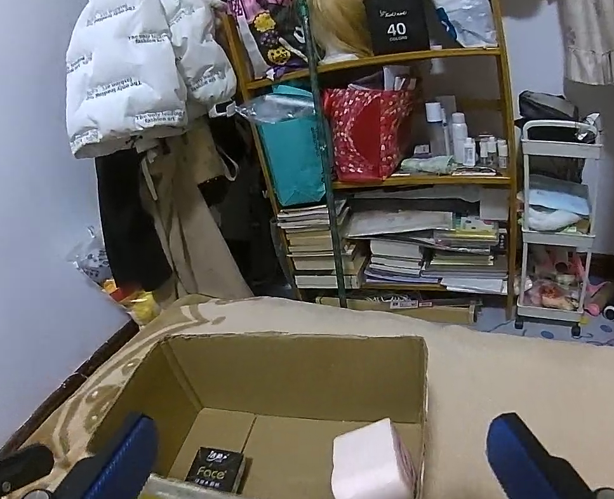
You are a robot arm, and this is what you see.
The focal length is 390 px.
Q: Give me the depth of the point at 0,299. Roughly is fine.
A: 933 millimeters
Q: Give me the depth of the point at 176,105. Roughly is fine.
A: 841 millimeters
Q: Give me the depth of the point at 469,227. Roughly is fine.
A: 1012 millimeters
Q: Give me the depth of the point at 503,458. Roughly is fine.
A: 84 millimeters
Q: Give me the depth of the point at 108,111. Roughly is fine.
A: 764 millimeters
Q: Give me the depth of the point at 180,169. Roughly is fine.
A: 1103 millimeters
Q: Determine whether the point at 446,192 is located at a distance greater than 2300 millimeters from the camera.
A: No
